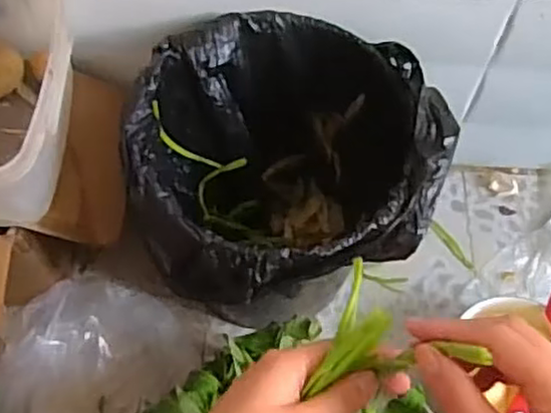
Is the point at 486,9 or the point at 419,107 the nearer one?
the point at 419,107

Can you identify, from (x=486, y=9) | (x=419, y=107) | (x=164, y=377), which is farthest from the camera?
(x=486, y=9)

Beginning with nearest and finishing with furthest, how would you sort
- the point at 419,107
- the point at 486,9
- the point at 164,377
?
the point at 419,107 → the point at 164,377 → the point at 486,9

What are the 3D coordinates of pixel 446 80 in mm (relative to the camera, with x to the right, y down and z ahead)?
(225, -167, 892)

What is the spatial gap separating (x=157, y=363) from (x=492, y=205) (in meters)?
0.444

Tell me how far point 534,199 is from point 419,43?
0.810ft

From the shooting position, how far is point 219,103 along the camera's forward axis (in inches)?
24.88

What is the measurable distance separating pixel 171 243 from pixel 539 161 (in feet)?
1.926

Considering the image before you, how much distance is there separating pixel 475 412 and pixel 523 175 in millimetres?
630

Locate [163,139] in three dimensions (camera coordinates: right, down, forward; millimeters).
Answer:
(-106, -64, 650)

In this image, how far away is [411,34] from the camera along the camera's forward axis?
0.868m

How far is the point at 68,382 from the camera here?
0.711 meters

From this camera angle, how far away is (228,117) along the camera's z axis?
64.6 cm

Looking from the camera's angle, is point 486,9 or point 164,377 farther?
point 486,9

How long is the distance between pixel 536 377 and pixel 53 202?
0.447 meters

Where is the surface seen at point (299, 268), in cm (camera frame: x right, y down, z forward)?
(1.9, 4.6, 52.5)

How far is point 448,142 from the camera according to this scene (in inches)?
21.34

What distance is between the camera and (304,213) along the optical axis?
2.581ft

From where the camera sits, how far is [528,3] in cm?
87.1

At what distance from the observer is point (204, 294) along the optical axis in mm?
575

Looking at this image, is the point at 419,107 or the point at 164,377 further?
the point at 164,377

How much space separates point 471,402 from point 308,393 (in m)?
0.083

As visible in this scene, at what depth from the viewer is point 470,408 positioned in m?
0.311
